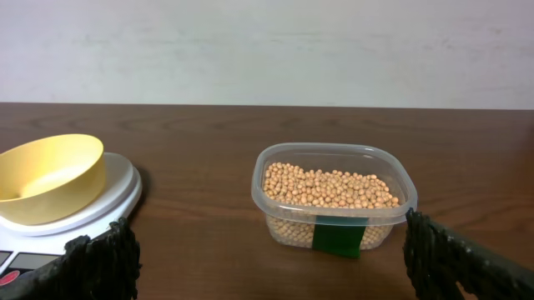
Operator: How big is the sideways gap from the hand to the scale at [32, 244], and which way? Answer in a sentence.
Robot: The lateral move that lines the hand up with the scale is 9.3 in to the left.
Operator: Would the hand remain short of the yellow scoop following a 4.8 in forward move along its axis? Reply YES or NO.
Robot: YES
Operator: to reach the green label do the jaws go right? Reply YES or NO.
Robot: YES
Operator: Would you need to slide right to line up with the yellow scoop? Reply YES or NO.
Robot: NO
